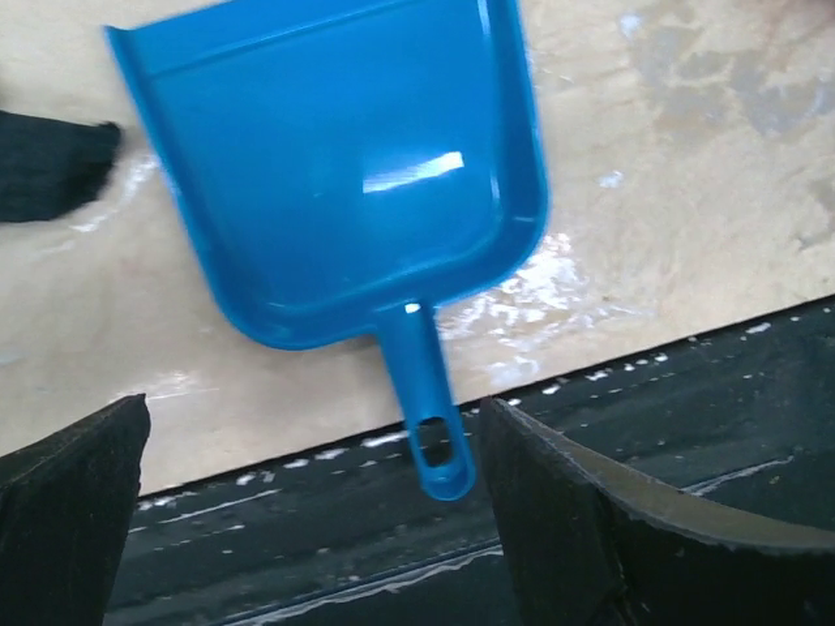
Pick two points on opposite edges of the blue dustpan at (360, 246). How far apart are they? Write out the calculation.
Actual span ≈ 12.0 cm
Edge pixels: (206, 272), (547, 216)
Span in the image = sqrt((547 - 206)^2 + (272 - 216)^2) = 346 px
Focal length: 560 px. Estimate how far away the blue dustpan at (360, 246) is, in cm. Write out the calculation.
Depth = focal length * actual span / span in the image = 560 * 12.0 / 346 = 19.4 cm
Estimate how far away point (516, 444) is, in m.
0.118
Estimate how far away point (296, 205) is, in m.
0.199
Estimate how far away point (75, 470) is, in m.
0.104
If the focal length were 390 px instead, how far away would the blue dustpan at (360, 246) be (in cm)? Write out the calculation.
Depth = focal length * actual span / span in the image = 390 * 12.0 / 346 = 13.5 cm
